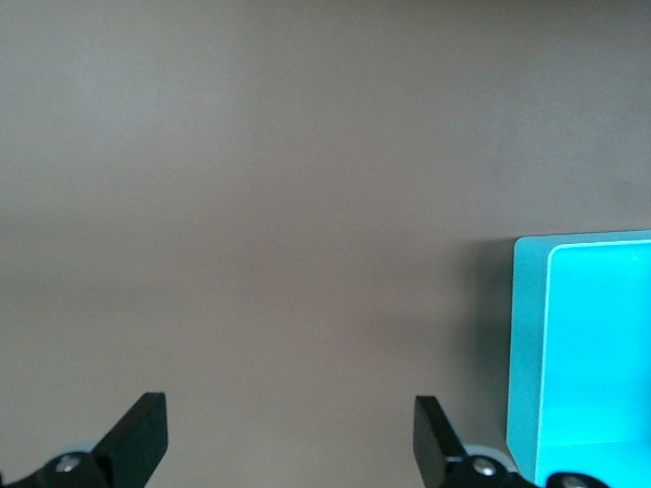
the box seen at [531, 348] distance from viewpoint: 0.501 meters
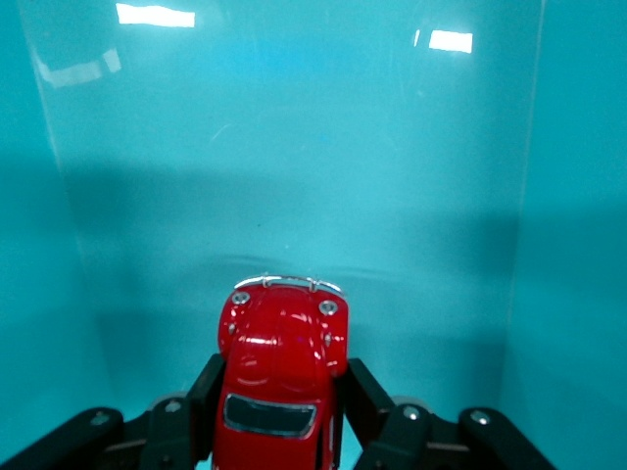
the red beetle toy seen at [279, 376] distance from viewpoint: 0.120 meters
